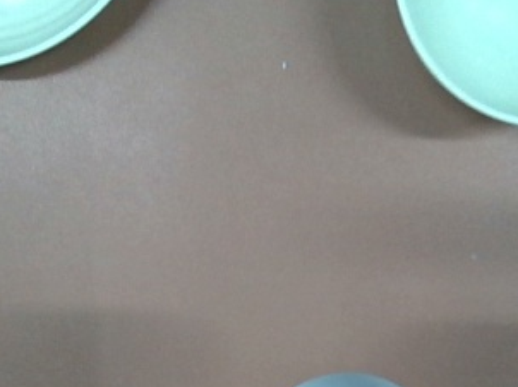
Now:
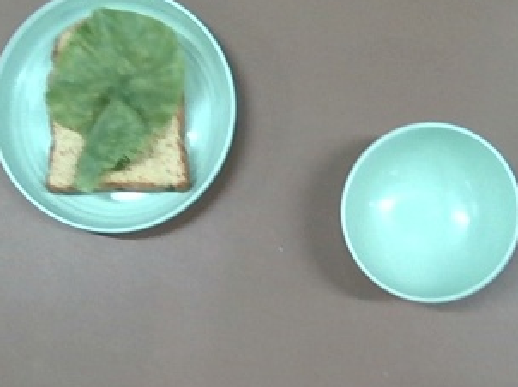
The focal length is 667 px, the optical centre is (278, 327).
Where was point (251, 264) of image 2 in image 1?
[237, 98]
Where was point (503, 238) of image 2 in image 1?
out of view
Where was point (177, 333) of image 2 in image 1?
[131, 228]
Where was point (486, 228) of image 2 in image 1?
out of view
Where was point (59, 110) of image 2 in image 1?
out of view
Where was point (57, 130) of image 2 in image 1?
out of view
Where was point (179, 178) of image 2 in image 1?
out of view
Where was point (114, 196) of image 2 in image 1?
out of view
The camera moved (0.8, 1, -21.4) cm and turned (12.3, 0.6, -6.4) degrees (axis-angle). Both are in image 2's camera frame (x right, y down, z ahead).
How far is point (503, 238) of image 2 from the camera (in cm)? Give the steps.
Match in image 1: out of view, so can't triangulate
Estimated depth ≈ 50.3 cm
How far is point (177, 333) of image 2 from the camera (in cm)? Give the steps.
Match in image 1: (131, 228)
Lens distortion: small
With the camera's turn undone = (131, 228) rotated by (-12.3, -0.6, 6.4) degrees = (129, 356)
Disparity in x = 129 − 177 = -48 px
Pixels from centre = 129 − 278 = -149 px
Depth = (focal length × move right − pixels from centre × move ahead) ÷ disparity = (667 × 0.8 − (-149) × (-21.4)) ÷ (-48) = (533.6 − 3188.6) ÷ (-48) = -2655 ÷ (-48) = 55.3 cm
